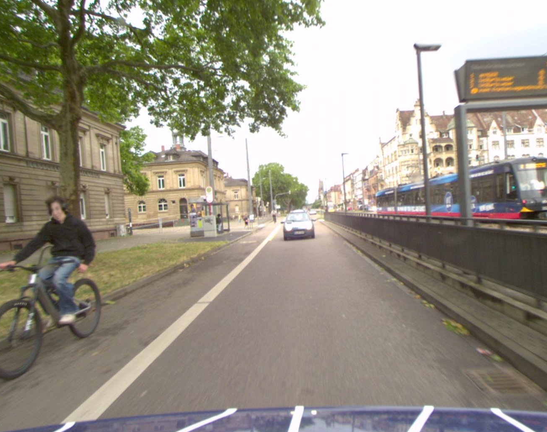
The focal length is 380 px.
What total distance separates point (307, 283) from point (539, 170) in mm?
17104

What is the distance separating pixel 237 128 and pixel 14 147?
13124 millimetres

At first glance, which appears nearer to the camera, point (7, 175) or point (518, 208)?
point (518, 208)

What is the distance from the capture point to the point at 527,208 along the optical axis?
56.5 feet

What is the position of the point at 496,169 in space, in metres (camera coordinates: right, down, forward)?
(11.89, -2.45, 19.40)

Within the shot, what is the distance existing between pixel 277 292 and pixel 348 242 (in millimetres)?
8882

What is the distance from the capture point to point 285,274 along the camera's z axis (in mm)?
9906

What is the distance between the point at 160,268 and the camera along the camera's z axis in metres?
12.0

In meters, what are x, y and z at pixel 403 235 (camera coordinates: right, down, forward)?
(3.30, 0.49, 9.39)

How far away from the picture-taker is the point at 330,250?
14384 millimetres

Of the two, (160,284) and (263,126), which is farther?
(263,126)

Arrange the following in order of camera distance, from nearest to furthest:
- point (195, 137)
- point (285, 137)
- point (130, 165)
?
point (285, 137)
point (195, 137)
point (130, 165)

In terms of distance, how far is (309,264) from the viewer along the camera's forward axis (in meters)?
11.4

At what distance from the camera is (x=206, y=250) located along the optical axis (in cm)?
1702

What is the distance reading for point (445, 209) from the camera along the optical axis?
26.8 m

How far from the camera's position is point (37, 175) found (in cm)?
2392

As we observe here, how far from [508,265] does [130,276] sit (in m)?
9.44

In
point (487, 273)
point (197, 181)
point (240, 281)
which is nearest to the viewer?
point (487, 273)

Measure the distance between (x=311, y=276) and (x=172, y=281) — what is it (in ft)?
11.7

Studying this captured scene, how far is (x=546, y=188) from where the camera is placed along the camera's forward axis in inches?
684

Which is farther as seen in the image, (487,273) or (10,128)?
(10,128)

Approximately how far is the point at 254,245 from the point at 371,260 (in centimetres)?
956

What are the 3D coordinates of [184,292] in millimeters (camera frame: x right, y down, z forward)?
(-1892, 1668, 8474)
